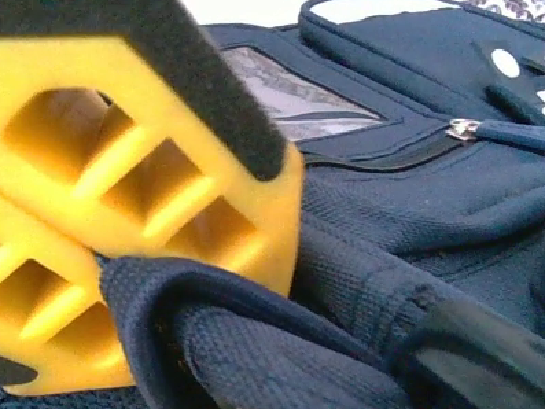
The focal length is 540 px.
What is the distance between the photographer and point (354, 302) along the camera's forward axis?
88mm

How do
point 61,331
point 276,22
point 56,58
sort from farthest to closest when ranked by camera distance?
point 276,22 → point 61,331 → point 56,58

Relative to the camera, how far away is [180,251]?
6.5 cm

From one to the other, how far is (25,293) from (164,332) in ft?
0.059

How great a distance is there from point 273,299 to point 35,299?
30 mm

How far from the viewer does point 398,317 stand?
3.27 inches

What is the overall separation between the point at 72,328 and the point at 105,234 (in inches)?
0.72

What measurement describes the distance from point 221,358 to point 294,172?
0.076ft

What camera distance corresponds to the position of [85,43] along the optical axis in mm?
46

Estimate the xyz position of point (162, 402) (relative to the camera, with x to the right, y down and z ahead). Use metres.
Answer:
(-0.014, 0.025, 0.066)

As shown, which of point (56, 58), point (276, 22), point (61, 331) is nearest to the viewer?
point (56, 58)

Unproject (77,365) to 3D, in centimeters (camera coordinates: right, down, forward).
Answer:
(-2.6, 2.2, 6.9)

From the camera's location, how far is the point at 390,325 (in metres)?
0.083

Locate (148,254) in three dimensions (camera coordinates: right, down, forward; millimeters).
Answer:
(-15, 6, 63)

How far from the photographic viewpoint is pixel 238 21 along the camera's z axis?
54.2cm

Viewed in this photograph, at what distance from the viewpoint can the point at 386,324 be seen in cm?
8.4

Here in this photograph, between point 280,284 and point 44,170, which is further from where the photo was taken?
point 280,284

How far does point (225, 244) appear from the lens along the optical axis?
70mm

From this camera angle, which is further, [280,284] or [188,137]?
[280,284]

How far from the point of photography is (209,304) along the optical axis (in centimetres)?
6.3

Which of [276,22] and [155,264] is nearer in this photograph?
[155,264]

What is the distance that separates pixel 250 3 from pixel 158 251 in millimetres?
507
